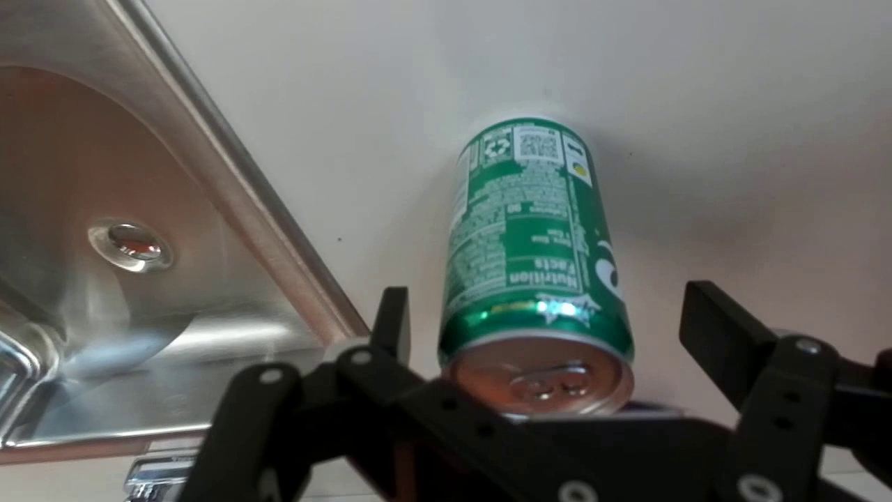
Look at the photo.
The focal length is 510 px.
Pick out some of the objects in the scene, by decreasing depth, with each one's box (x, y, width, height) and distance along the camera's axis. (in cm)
stainless steel sink: [0, 0, 367, 463]; 45.1 cm
green soda can: [438, 118, 195, 298]; 13.1 cm

